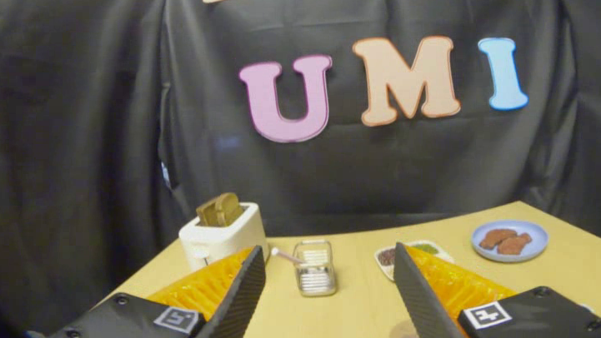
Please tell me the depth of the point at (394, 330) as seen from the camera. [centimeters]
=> 33.7
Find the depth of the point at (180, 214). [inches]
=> 37.3
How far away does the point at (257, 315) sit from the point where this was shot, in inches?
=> 16.5
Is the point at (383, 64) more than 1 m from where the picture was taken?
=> No.
